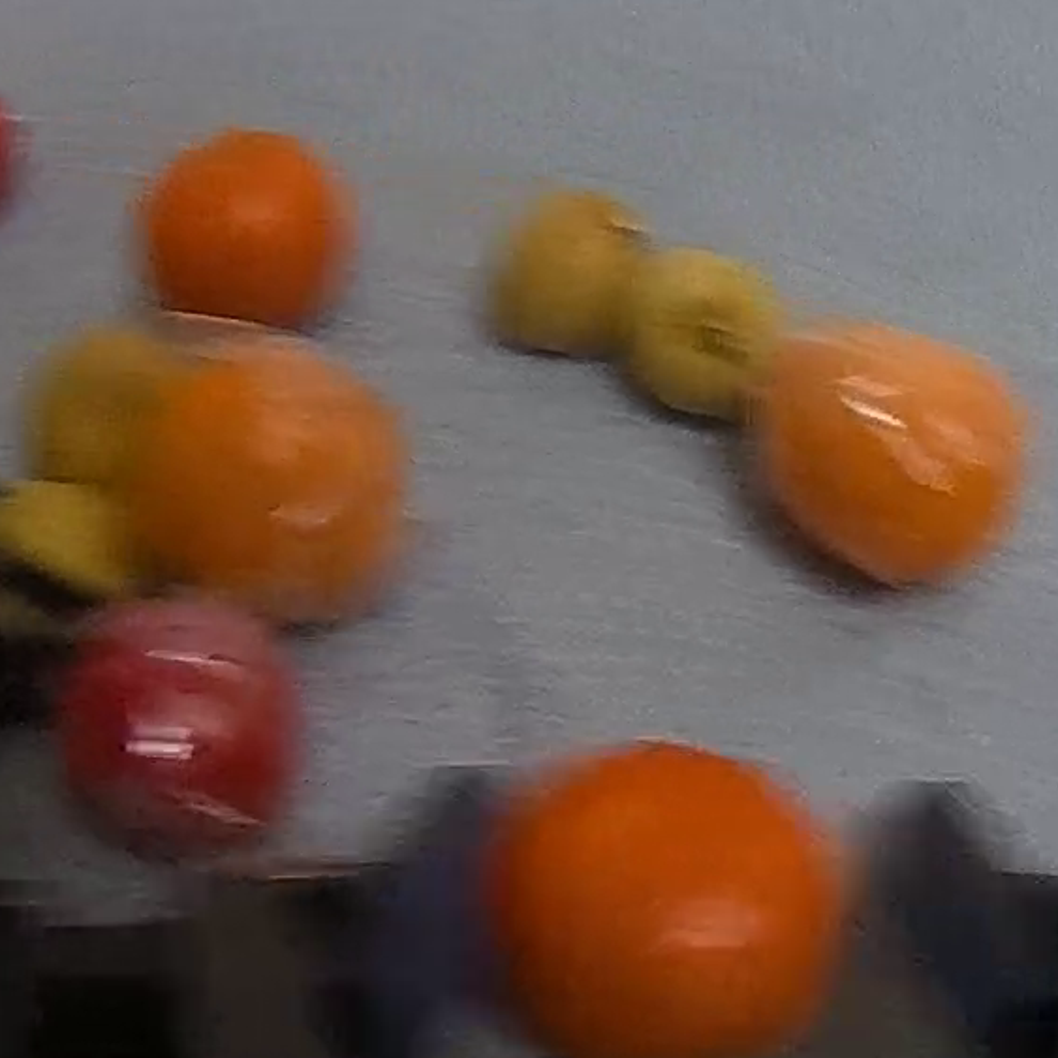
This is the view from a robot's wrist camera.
- When the wrist drifts left in the image from above the yellow fruit at [568, 260], is it going toward or away from the red fruit at [181, 711]?
- Toward.
- If you scatter-plot the objects' pixel coordinates on matplotlib's default y-up axes without inverting them, which of the red fruit at [181, 711] or the orange at [662, 887] is plotted higher?
- The orange.
- If one person said the red fruit at [181, 711] is left of the orange at [662, 887] and another said the orange at [662, 887] is left of the red fruit at [181, 711], which claim would be wrong, the first claim or the second claim?
- The second claim.
- Which is safer from a crop that removes the bottom part of the photo, the yellow fruit at [568, 260] or the red fruit at [181, 711]?
- The yellow fruit.
- In a camera coordinate system whose z axis points into the scene, would the yellow fruit at [568, 260] sit at a higher z than the orange at [662, 887]?
- Yes.
